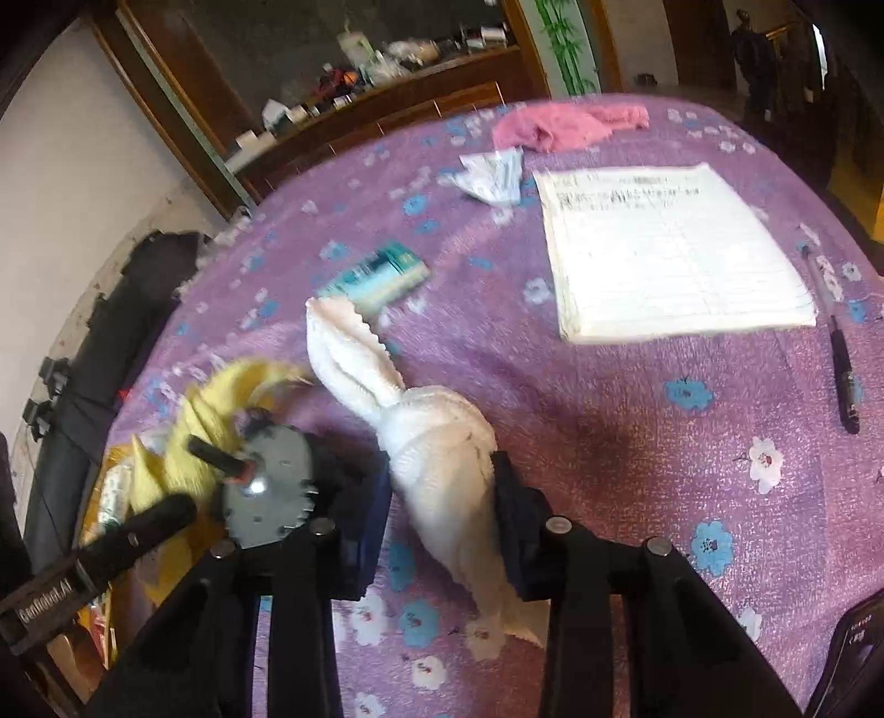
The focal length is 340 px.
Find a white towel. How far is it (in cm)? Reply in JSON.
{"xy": [437, 448], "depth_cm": 11.0}
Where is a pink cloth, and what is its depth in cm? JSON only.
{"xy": [558, 125], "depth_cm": 28.8}
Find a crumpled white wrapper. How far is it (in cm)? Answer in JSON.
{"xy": [495, 177], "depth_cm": 27.4}
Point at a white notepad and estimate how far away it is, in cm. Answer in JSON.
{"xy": [663, 249], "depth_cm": 17.2}
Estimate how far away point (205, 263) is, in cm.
103.2
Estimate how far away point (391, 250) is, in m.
0.24
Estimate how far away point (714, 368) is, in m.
0.12
